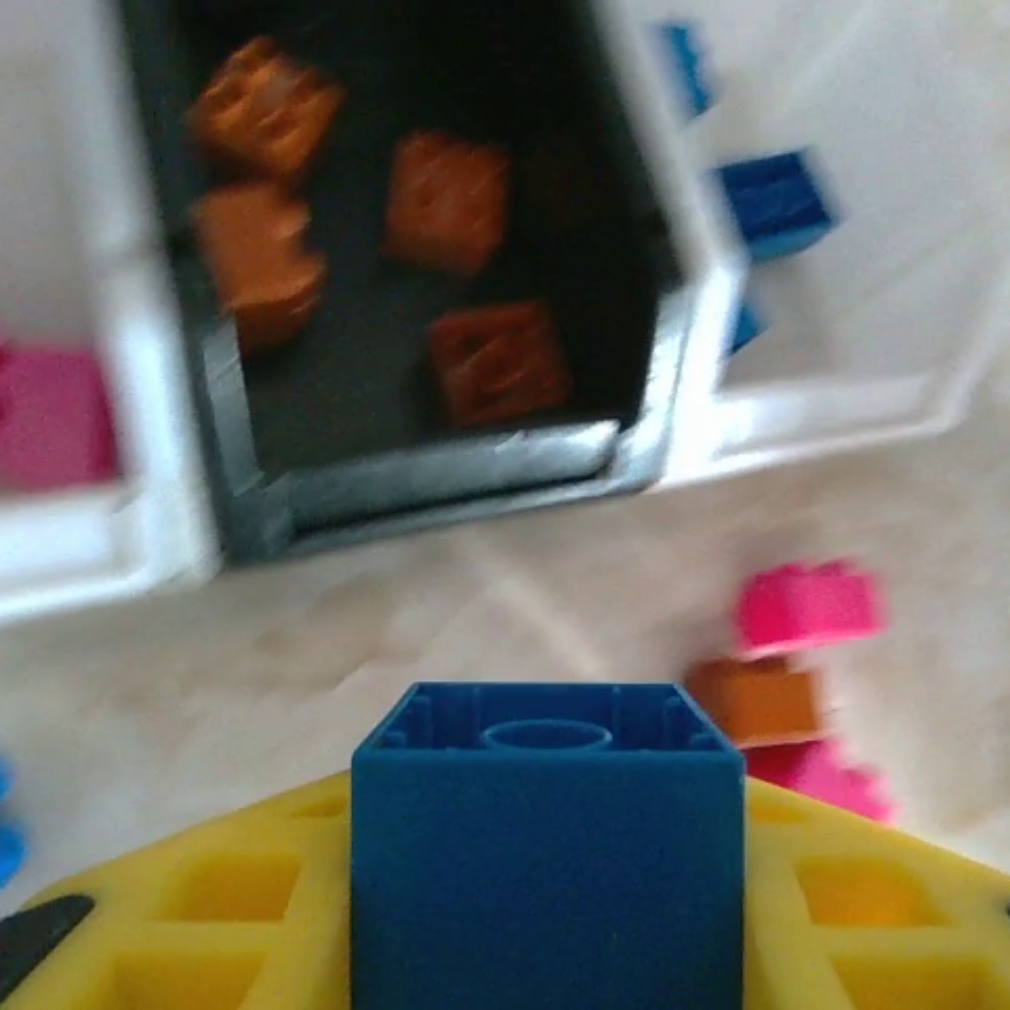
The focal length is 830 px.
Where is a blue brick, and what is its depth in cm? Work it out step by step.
Location: (779, 209)
Endpoints: (763, 158), (795, 251)
Size in the image = sqrt((795 - 763)**2 + (251 - 158)**2) = 98 px
Real size ~ 3.5 cm
Depth = focal length * real size / size in the image = 830 * 3.5 / 98 = 29.6 cm
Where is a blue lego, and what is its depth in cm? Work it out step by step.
Location: (556, 819)
Endpoints: (352, 846), (741, 846)
Size in the image = 741 - 352 = 389 px
Real size ~ 3.1 cm
Depth = focal length * real size / size in the image = 830 * 3.1 / 389 = 6.6 cm
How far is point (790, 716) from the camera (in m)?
0.233
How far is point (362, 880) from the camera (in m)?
0.065
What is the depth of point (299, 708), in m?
0.222
